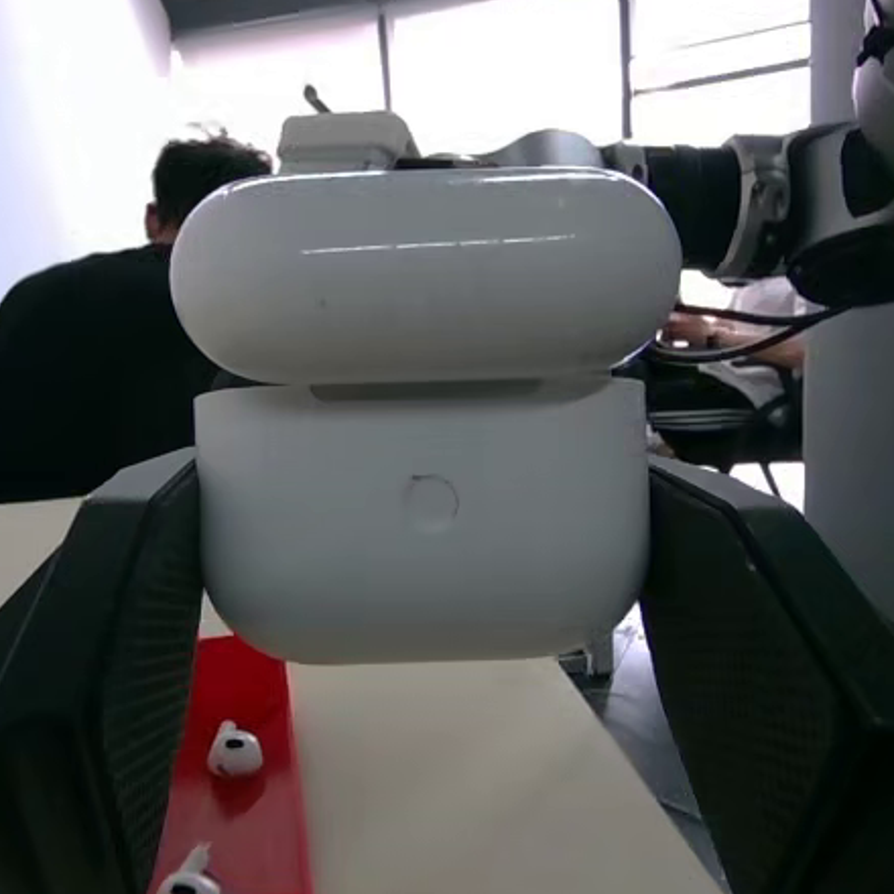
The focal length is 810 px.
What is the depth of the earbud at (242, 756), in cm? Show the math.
Actual size ≈ 1.8 cm
Opposite edges: (212, 743), (261, 764)
Size in pixels = √((261 − 212)² + (764 − 743)²) = 53 px
Depth = focal length × actual size ÷ size in pixels = 810 × 1.8 ÷ 53 = 27.5 cm
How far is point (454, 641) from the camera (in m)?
0.087
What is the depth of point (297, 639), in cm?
8.9
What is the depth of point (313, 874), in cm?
22.9
